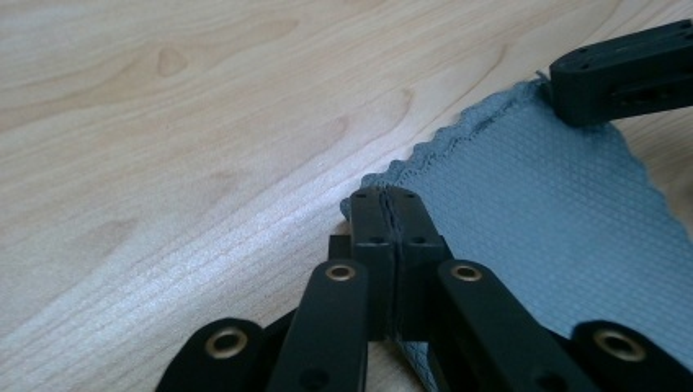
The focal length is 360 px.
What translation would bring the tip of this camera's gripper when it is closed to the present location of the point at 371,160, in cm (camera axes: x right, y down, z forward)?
(0.0, -2.1, 2.2)

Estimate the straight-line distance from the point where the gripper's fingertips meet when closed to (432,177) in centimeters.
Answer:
2.5

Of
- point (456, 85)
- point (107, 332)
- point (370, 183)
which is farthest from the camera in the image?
point (456, 85)

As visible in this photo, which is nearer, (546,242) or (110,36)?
(546,242)

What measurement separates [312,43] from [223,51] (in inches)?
1.53

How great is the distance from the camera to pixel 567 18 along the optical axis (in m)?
0.196

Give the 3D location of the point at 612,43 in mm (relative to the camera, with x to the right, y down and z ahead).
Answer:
(100, -58, 133)

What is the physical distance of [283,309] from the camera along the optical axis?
107 millimetres

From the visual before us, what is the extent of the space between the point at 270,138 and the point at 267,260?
4.7cm

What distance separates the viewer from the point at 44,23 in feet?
0.461

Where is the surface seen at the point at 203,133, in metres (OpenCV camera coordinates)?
(-0.053, -0.023, 0.130)

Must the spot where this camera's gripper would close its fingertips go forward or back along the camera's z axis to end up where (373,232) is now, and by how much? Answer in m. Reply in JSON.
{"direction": "back", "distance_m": 0.033}

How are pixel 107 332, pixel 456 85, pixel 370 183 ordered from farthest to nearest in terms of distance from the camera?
1. pixel 456 85
2. pixel 370 183
3. pixel 107 332

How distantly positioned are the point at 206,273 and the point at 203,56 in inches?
3.59

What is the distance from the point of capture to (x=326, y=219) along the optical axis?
0.400 ft

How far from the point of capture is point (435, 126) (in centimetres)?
14.7

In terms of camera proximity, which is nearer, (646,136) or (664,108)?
(664,108)

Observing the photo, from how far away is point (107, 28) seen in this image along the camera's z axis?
14.4cm

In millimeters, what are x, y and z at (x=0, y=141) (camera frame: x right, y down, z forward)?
(-115, -18, 117)

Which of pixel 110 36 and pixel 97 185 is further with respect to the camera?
pixel 110 36

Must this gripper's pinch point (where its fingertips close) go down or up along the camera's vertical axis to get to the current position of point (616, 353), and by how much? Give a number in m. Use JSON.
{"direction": "down", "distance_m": 0.017}

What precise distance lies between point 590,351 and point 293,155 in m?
0.103

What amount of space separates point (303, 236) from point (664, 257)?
0.391ft

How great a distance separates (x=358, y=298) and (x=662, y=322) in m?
0.099

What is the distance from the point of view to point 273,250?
0.114m

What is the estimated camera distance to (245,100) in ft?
0.456

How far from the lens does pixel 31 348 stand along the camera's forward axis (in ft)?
0.306
